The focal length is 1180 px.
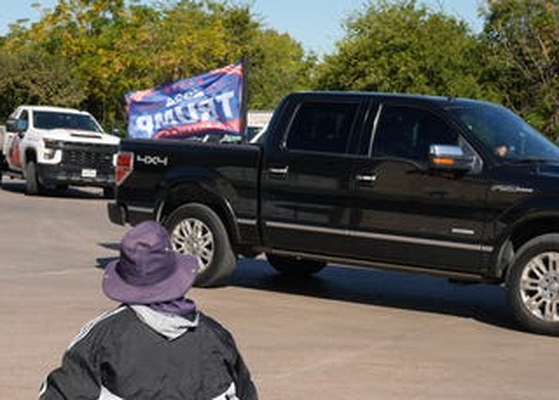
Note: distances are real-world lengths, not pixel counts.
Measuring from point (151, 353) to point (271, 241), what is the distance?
814 centimetres

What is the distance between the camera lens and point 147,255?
419 centimetres

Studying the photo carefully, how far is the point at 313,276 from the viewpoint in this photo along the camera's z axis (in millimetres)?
14080

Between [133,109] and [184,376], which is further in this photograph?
[133,109]

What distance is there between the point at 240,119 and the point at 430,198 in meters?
4.13

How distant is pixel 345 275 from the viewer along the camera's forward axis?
566 inches

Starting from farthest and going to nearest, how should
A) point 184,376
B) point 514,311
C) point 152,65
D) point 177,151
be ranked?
point 152,65 > point 177,151 > point 514,311 > point 184,376

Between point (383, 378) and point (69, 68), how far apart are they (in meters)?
54.5

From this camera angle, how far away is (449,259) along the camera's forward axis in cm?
1116

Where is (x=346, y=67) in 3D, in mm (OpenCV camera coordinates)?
(2976, -5883, 53149)

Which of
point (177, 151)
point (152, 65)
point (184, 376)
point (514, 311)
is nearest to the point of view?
point (184, 376)

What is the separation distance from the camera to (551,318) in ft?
34.8

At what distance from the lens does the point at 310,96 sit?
39.8 feet

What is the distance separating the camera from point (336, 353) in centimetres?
934

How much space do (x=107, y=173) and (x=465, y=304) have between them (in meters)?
16.1

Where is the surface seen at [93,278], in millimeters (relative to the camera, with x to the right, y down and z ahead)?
(-2125, 896, 13411)

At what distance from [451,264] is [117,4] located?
170 feet

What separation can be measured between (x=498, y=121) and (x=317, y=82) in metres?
46.0

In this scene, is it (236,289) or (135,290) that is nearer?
(135,290)

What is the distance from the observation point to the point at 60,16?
6178 cm

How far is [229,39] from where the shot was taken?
64.0m

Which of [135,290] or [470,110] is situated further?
[470,110]

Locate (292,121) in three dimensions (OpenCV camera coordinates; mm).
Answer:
(132, -801, 12168)
